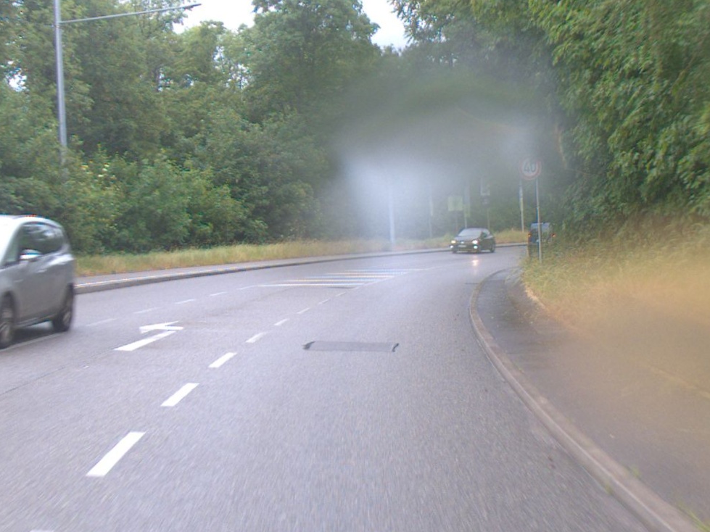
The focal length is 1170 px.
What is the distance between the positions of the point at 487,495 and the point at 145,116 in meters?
57.8

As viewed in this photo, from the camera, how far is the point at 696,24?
12715 mm

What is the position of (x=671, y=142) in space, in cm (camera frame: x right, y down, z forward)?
(477, -178, 1780)

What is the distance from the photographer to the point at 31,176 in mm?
37541

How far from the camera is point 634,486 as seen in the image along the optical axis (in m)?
6.89

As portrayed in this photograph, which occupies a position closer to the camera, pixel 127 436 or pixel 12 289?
pixel 127 436

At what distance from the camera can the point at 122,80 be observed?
6209cm

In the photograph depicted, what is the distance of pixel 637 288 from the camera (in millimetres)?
16159

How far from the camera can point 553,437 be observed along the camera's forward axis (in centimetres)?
912

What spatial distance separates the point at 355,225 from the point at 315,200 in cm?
1300

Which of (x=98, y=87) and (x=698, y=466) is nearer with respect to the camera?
(x=698, y=466)

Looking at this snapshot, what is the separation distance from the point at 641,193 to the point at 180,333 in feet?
33.6

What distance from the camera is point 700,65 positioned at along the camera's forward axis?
1529 centimetres

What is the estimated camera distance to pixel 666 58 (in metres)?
15.2

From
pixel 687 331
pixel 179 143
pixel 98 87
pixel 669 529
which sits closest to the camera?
pixel 669 529

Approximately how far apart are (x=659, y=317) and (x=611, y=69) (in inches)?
286

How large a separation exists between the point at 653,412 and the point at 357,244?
197 feet

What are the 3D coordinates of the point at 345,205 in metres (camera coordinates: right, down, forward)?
(-0.61, -3.73, 75.33)

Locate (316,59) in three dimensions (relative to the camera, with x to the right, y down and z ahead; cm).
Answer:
(-244, -1250, 7404)

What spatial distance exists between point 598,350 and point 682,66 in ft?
13.1

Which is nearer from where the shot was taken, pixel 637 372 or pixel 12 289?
pixel 637 372

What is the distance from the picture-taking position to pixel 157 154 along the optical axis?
6591cm

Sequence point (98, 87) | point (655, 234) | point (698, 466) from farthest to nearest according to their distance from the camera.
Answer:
point (98, 87)
point (655, 234)
point (698, 466)
